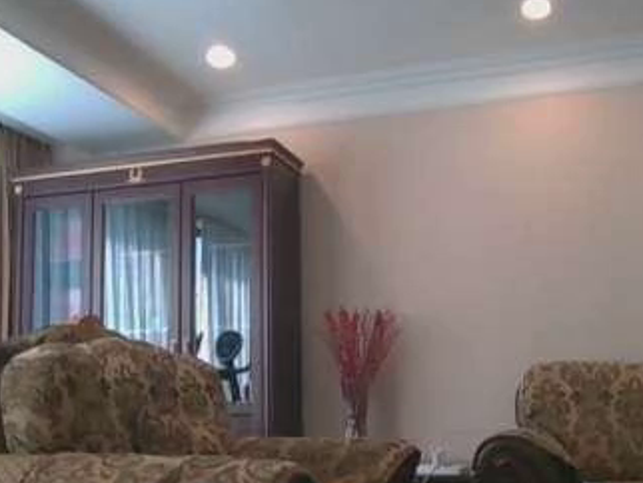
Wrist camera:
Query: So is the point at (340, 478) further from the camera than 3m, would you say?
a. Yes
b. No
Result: b.
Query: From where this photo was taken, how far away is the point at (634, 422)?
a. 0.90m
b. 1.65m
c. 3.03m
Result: c.
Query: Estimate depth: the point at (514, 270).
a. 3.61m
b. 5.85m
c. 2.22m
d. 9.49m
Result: a.
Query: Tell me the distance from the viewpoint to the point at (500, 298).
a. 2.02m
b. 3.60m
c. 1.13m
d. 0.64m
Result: b.
